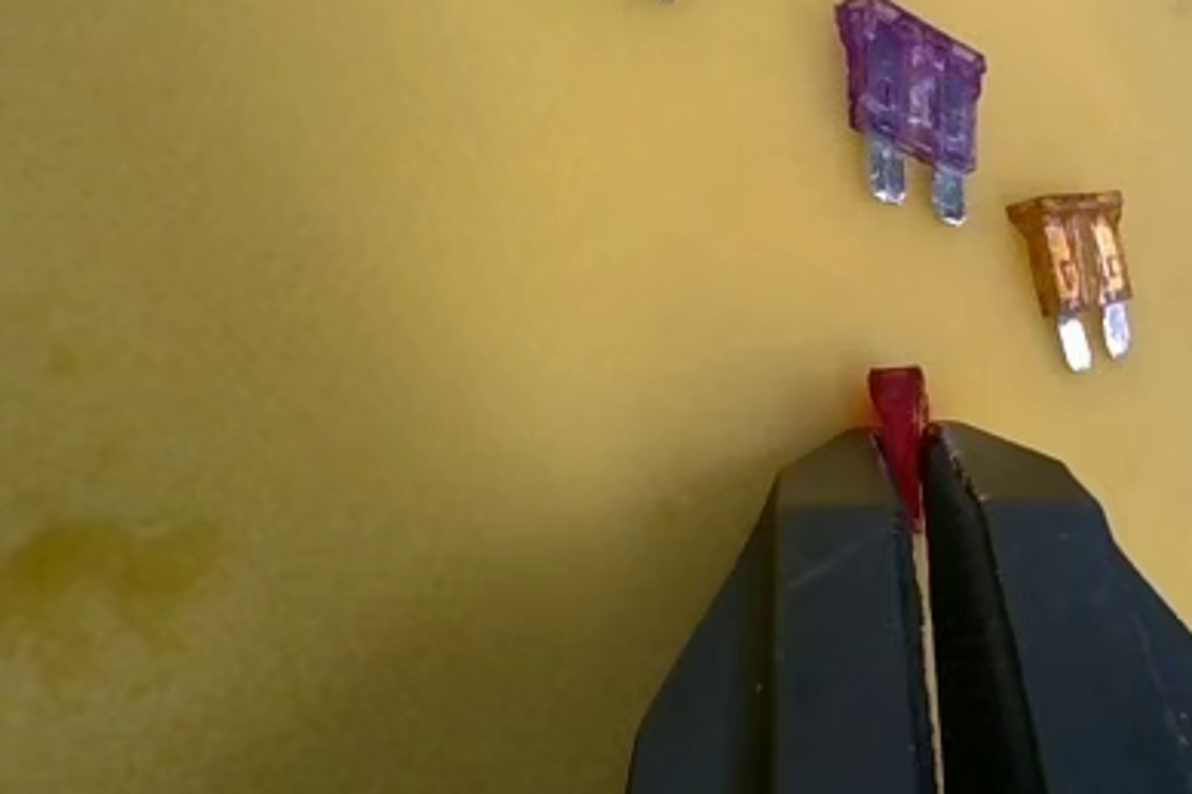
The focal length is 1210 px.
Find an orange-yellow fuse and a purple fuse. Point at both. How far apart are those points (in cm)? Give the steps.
Orange-yellow fuse: at (1080, 274), depth: about 13.6 cm
Purple fuse: at (911, 75), depth: about 12.2 cm
Offset in the image plane: about 2.8 cm
Depth offset = 13.6 - 12.2 = 1.4 cm
Distance = sqrt(offset in the image plane^2 + depth offset^2) = sqrt(2.8^2 + 1.4^2) = 3.1 cm
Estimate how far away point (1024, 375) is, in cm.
12.8
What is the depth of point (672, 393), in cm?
9.2
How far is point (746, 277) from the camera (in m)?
0.101
